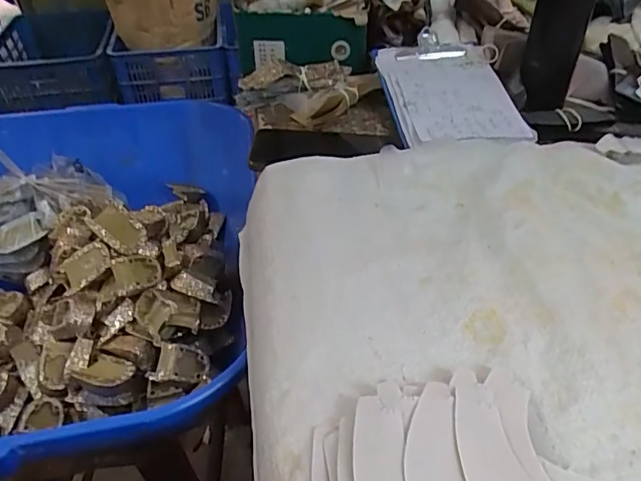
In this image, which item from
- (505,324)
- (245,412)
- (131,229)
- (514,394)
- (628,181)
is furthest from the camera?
(245,412)

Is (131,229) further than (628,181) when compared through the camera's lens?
Yes

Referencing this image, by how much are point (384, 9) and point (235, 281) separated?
423mm

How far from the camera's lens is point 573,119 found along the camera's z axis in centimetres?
61.2

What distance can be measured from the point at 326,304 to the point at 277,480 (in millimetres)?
131

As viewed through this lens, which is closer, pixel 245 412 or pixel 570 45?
pixel 570 45

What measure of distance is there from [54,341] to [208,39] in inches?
59.65

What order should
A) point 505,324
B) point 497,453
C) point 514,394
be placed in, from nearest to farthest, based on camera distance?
1. point 497,453
2. point 514,394
3. point 505,324

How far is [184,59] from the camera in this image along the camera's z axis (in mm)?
1795

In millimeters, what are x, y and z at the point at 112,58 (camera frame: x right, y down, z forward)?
(-710, -624, 1774)

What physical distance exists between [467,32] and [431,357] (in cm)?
56.3

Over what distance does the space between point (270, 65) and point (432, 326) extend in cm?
42.2

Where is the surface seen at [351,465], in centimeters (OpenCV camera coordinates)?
(1.7, 12.3, 27.5)

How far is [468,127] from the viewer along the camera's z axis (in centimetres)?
57.5

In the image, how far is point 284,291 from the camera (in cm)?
40.9

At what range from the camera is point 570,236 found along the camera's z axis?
44.5 centimetres

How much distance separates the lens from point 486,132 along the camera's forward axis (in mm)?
562

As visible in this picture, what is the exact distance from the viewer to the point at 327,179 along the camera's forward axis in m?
0.498

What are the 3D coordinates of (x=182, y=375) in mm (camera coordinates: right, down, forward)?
(-141, 137, 524)

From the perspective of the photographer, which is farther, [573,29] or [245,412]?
[245,412]

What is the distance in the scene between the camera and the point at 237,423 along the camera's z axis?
108.6cm

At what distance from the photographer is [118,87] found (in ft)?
5.955

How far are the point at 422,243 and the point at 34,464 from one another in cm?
49.8
